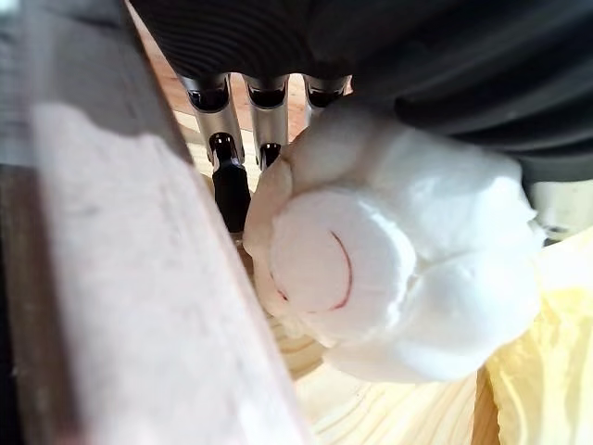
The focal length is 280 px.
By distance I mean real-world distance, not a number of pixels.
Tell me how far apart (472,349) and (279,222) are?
56 millimetres

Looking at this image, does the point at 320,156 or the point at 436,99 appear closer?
the point at 436,99

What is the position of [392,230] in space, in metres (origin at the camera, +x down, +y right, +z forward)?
(0.000, 0.020, 0.062)

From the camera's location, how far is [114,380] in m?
0.05

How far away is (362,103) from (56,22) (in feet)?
0.29

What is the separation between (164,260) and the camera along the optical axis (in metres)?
0.06

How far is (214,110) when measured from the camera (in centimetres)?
11.2

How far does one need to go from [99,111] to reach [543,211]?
11.0 centimetres

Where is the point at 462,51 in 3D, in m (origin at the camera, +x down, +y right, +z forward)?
(-0.029, 0.025, 0.045)

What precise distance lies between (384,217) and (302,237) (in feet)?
0.08

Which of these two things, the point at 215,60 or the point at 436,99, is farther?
the point at 215,60

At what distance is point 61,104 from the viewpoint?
6.7 centimetres

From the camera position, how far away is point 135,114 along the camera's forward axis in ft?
0.25

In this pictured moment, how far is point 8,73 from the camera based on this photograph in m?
0.07

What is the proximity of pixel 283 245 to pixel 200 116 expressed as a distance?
0.07 meters

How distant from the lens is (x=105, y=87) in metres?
0.07

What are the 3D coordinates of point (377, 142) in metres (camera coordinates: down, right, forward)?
(-0.022, 0.018, 0.069)

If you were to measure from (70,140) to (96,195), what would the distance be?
1.6 centimetres

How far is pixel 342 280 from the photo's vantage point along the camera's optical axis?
2.88 inches

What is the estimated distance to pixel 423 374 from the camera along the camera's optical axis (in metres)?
0.07
